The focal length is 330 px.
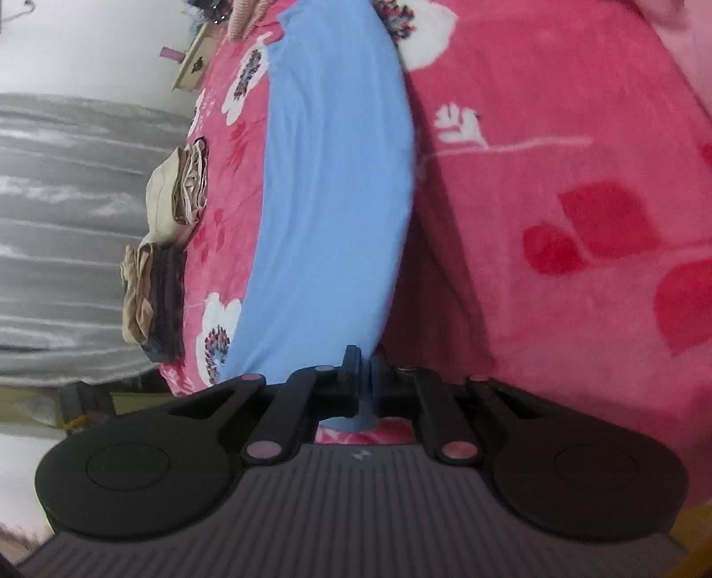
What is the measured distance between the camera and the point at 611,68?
0.141 m

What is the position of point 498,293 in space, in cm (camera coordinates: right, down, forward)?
(8.7, 0.9, 20.2)

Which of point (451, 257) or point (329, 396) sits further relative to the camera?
point (451, 257)

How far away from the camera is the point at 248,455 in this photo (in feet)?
0.177

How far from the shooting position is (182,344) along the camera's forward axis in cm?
71.9

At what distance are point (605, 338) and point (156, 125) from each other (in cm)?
235.5

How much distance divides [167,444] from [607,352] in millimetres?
203

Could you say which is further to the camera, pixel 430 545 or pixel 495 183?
pixel 495 183

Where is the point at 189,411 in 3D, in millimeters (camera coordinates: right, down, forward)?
(-42, 33, 69)

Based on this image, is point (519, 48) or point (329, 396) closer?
point (329, 396)

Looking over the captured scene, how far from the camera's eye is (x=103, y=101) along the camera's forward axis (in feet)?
4.737

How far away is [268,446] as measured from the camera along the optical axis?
5.7cm

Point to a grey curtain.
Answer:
(67, 231)

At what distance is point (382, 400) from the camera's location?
89mm

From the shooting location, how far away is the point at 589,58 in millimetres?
152

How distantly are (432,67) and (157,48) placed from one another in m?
2.345

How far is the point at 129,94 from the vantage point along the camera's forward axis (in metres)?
1.575

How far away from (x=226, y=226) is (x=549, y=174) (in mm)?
528
